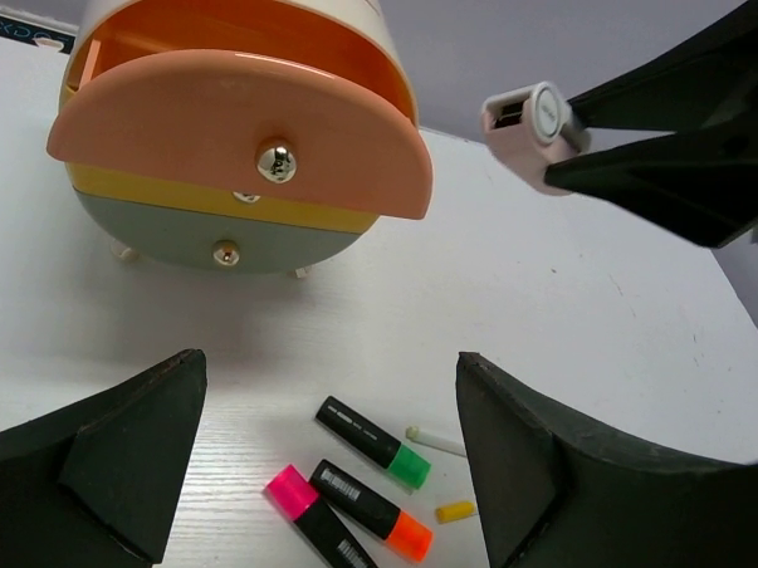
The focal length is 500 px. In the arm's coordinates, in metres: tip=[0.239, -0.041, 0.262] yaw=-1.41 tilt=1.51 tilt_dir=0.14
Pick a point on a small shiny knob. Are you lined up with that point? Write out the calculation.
Small shiny knob: pixel (275, 163)
Spot straight below the gripper: (203, 525)
Offset right in the image ≈ -0.018 m (measured parallel to the ground, though from here the point appears right of the landing spot)
Offset up in the image ≈ 0.130 m
Image right, in the arm's axes = (cos(yaw), sin(yaw)) = (cos(-1.41), sin(-1.41)) = (0.160, -0.987)
Image up, in the arm's axes = (-sin(yaw), cos(yaw)) = (0.987, 0.160)
Move = offset right × image right + offset up × image up = -0.018 × (0.160, -0.987) + 0.130 × (0.987, 0.160) = (0.125, 0.039) m
Goal = tip + move = (0.239, -0.041) + (0.125, 0.039) = (0.364, -0.002) m
Distance to move = √(0.125² + 0.039²) = 0.131 m
Lined up (within 0.02 m)? 0.131 ≥ 0.02, so no
